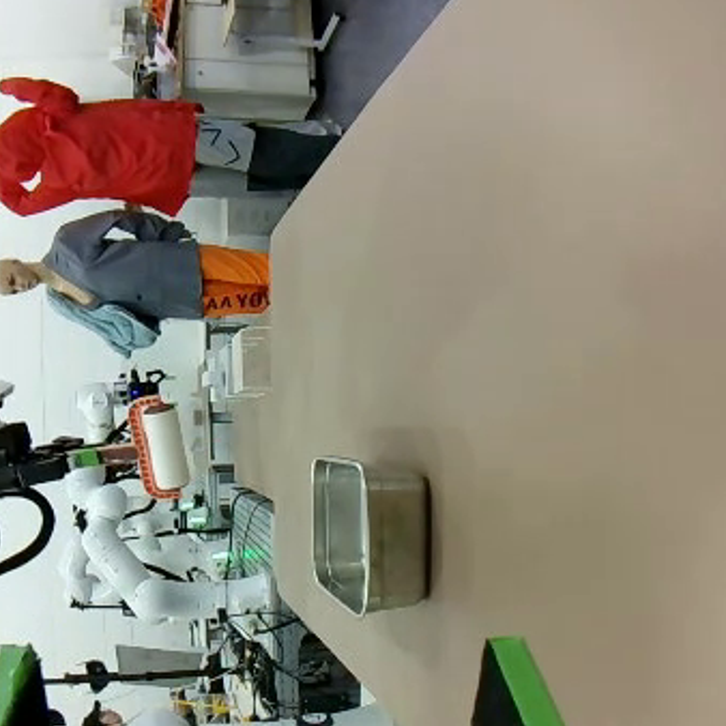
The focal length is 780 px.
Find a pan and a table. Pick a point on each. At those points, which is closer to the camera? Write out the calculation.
Pan: at (370, 535), depth ≈ 58.4 cm
Table: at (660, 250), depth ≈ 32.0 cm
Comparison: 32.0 < 58.4
Closer to the camera: table
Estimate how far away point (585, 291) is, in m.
0.383
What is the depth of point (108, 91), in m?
4.433
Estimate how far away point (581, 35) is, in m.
0.359
